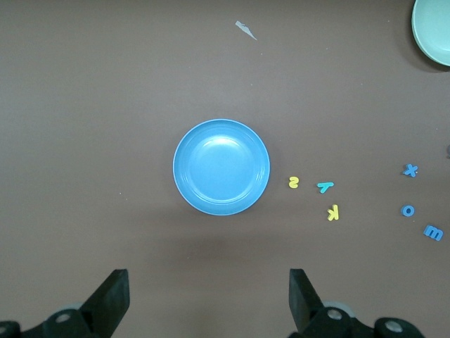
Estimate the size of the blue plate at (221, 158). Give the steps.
Real span ~ 19.7 cm
Opposite edges: (221, 119), (221, 215)
Apparent span = 215 - 119 = 96 px
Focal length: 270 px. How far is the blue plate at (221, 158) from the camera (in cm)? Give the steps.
Depth = focal length * real span / apparent span = 270 * 19.7 / 96 = 55.4 cm
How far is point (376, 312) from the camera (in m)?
0.614
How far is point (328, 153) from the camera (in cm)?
58.1
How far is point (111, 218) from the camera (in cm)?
58.8
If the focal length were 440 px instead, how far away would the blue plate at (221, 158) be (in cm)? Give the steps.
Depth = focal length * real span / apparent span = 440 * 19.7 / 96 = 90.3 cm
